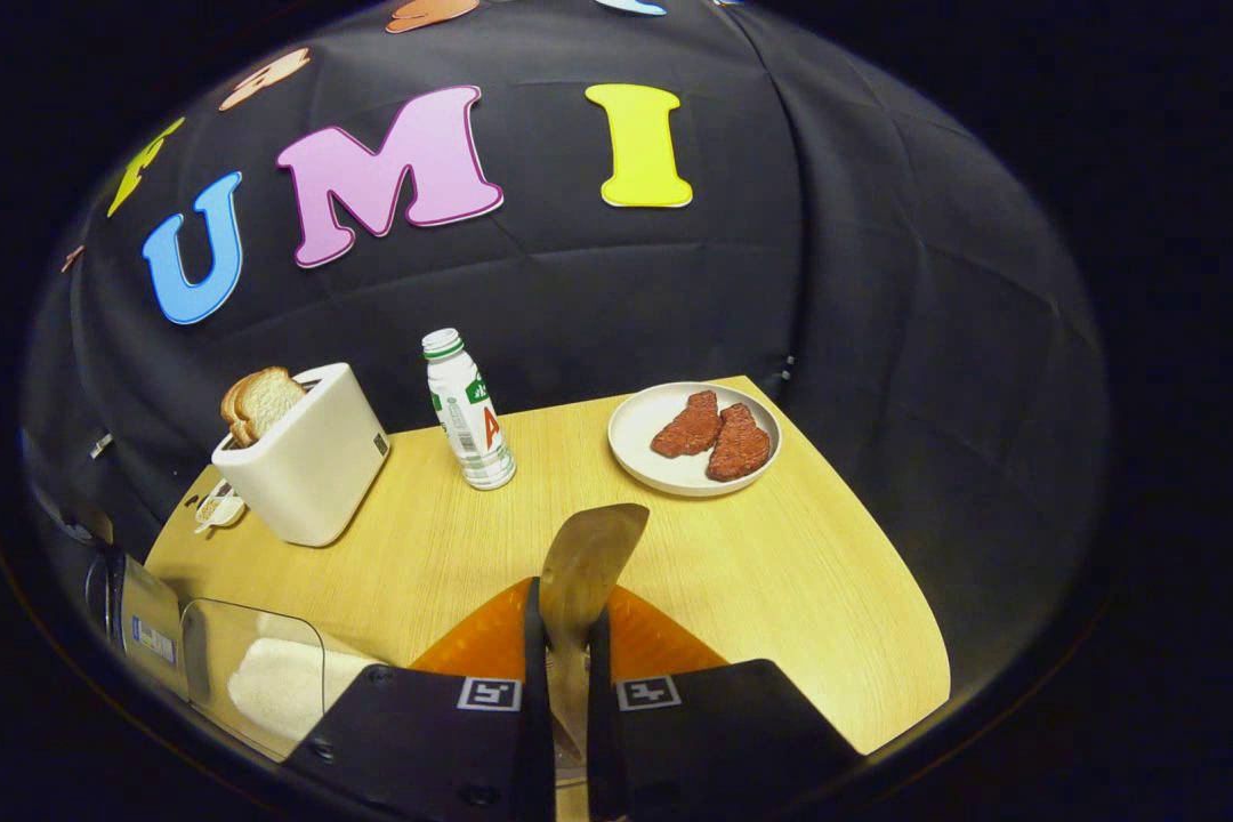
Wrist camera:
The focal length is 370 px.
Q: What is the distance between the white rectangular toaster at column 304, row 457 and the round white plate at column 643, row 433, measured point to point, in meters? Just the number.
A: 0.401
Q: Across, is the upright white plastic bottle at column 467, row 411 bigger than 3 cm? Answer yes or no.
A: yes
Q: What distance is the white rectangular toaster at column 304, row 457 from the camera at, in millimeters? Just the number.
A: 330
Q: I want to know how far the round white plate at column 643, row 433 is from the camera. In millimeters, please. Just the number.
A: 441
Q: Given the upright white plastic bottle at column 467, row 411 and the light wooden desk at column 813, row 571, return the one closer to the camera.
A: light wooden desk
